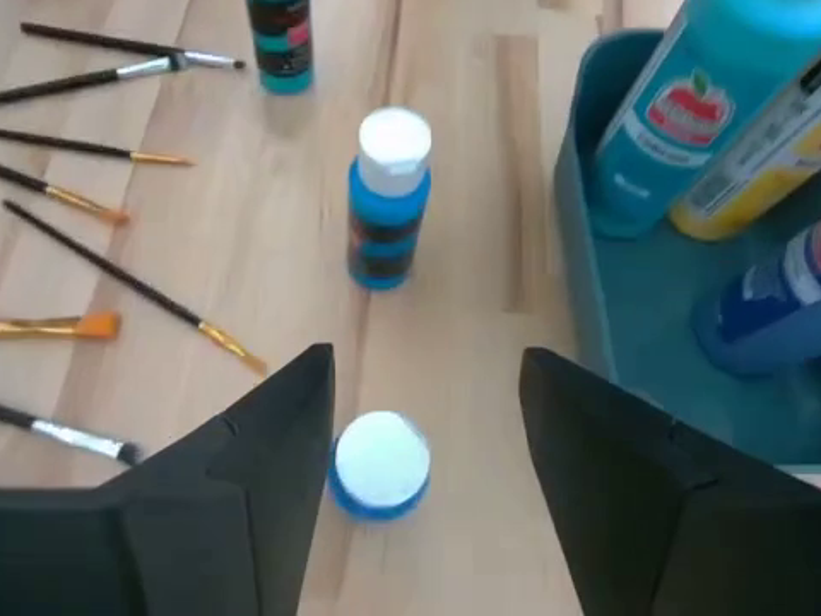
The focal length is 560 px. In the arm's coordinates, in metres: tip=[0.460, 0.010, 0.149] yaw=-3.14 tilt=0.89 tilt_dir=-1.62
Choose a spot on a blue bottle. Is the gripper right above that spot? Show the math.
Blue bottle: pixel (385, 462)
Spot straight below the gripper: (411, 472)
Gap right in the image ≈ -0.007 m
Gap up in the image ≈ 0.002 m
Image right, in the arm's axes = (cos(yaw), sin(yaw)) = (cos(-3.14), sin(-3.14)) = (-1.000, -0.002)
Image up, in the arm's axes = (-sin(yaw), cos(yaw)) = (0.002, -1.000)
Move = gap right * image right + gap up * image up = -0.007 * (-1.000, -0.002) + 0.002 * (0.002, -1.000) = (0.007, -0.002) m
New position = tip + move = (0.460, 0.010) + (0.007, -0.002) = (0.467, 0.008) m
Length of the move = sqrt(0.007^2 + (-0.002)^2) = 0.007 m
Lined up (within 0.02 m)? 0.007 < 0.02, so yes
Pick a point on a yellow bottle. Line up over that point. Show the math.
Yellow bottle: pixel (801, 144)
Spot straight below the gripper: (411, 472)
Gap right in the image ≈ 0.169 m
Gap up in the image ≈ 0.140 m
Image right, in the arm's axes = (cos(yaw), sin(yaw)) = (cos(-3.14), sin(-3.14)) = (-1.000, -0.002)
Image up, in the arm's axes = (-sin(yaw), cos(yaw)) = (0.002, -1.000)
Move = gap right * image right + gap up * image up = 0.169 * (-1.000, -0.002) + 0.140 * (0.002, -1.000) = (-0.169, -0.140) m
New position = tip + move = (0.460, 0.010) + (-0.169, -0.140) = (0.291, -0.130) m
Length of the move = sqrt((-0.169)^2 + (-0.140)^2) = 0.219 m
Already lined up (within 0.02 m)? 0.219 >= 0.02, so no
